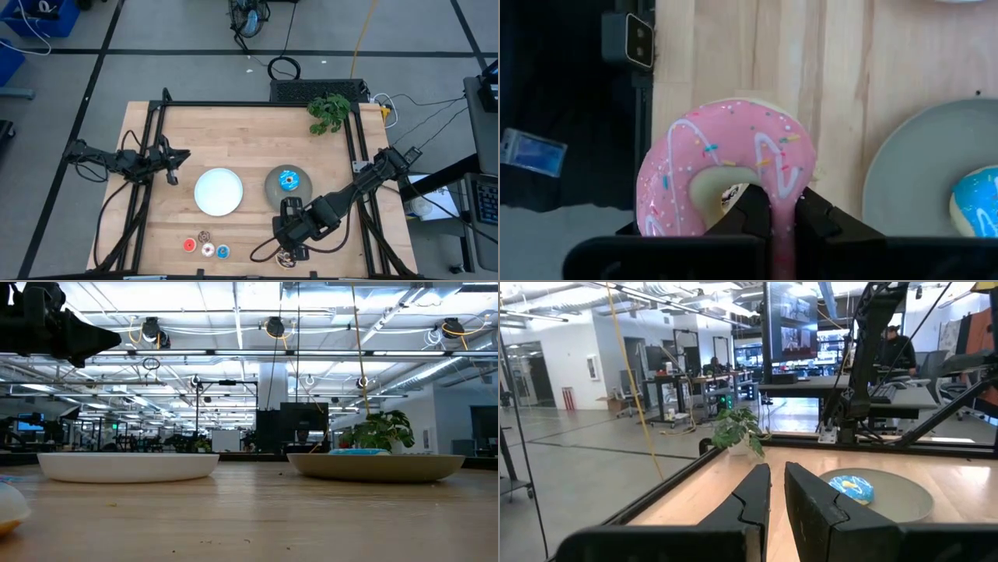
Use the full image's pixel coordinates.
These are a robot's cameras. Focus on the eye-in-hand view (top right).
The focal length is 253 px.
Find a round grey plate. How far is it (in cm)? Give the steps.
Location: (905, 166)
Opposite edges: (869, 166), (982, 166)
Apparent size = 982 - 869 = 113 px
Real size ≈ 10.5 cm
Depth = focal length × real size / apparent size = 253 × 10.5 / 113 = 23.5 cm
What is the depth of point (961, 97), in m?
0.239
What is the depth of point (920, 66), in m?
0.241
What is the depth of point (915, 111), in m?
0.244
